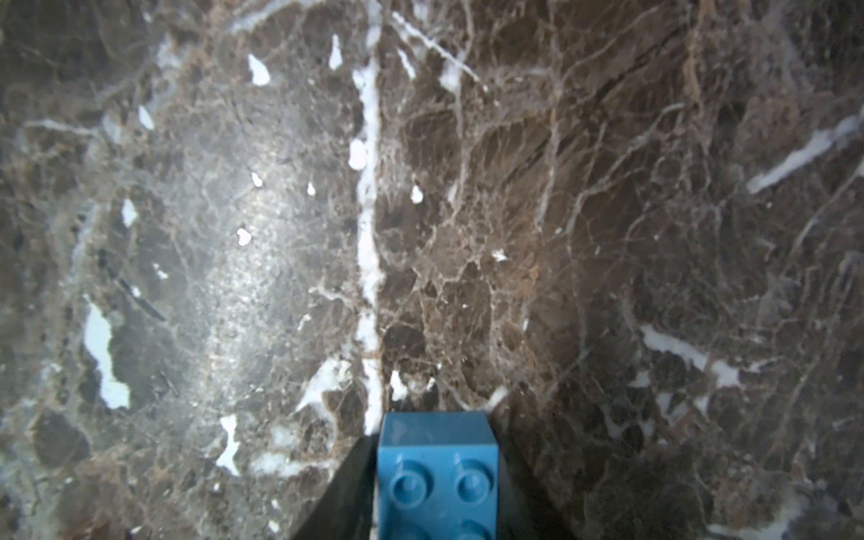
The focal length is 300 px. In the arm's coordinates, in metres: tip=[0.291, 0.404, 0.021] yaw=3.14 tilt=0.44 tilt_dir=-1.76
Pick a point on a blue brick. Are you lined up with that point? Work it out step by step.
Blue brick: at (437, 472)
Going straight down, the gripper lands at: (429, 450)
Gap right in the picture ≈ 0.000 m
Gap up in the picture ≈ 0.004 m
Picture right, in the arm's axes = (cos(yaw), sin(yaw)) = (cos(3.14), sin(3.14)) = (-1.000, 0.002)
Picture up, in the arm's axes = (-sin(yaw), cos(yaw)) = (-0.002, -1.000)
Move = gap right * picture right + gap up * picture up = 0.000 * (-1.000, 0.002) + 0.004 * (-0.002, -1.000) = (0.000, -0.004) m
Goal = tip + move = (0.291, 0.404) + (0.000, -0.004) = (0.291, 0.400) m
Length of the move = sqrt(0.000^2 + (-0.004)^2) = 0.004 m
Lined up (within 0.02 m)? 0.004 < 0.02, so yes
